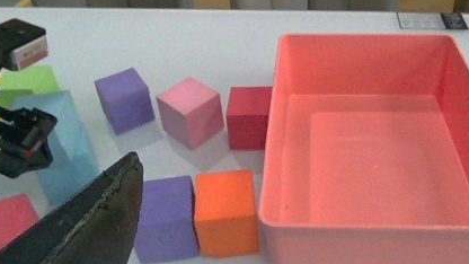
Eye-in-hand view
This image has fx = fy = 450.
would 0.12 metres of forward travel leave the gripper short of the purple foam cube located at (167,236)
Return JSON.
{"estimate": true}
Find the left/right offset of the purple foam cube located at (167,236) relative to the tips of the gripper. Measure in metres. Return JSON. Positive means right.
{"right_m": -0.128}
